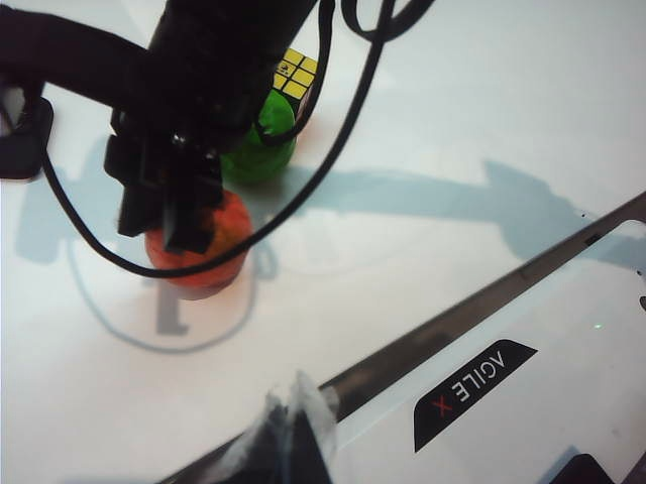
### Are the gripper fingertips closer than 9 cm to the orange-red fruit at <232, 219>? True or false?
False

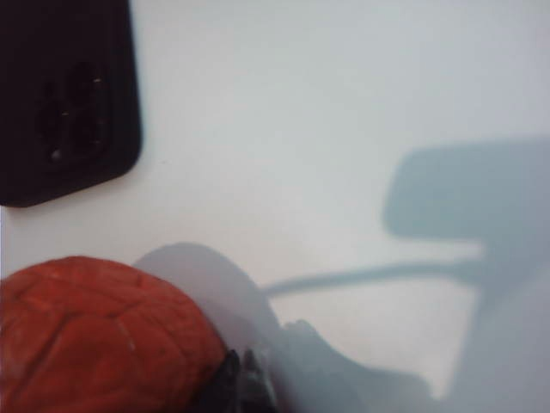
### Are the gripper fingertips closer than 20 cm to the black phone at <71, 135>? True or false?
True

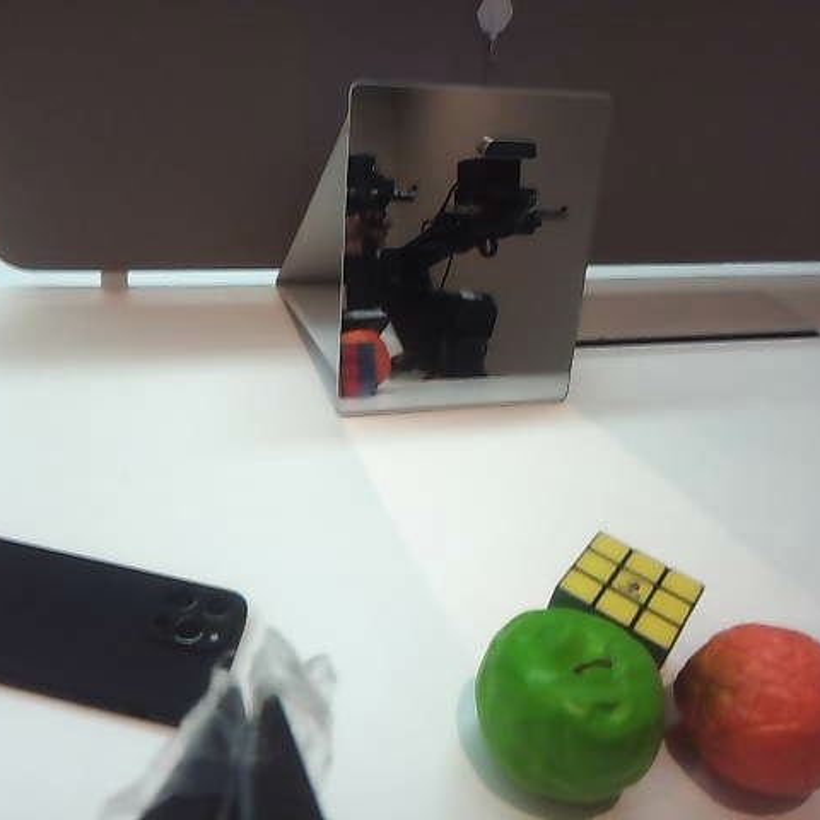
### Are the gripper fingertips closer than 10 cm to the apple at <569, 687>? True or false?
False

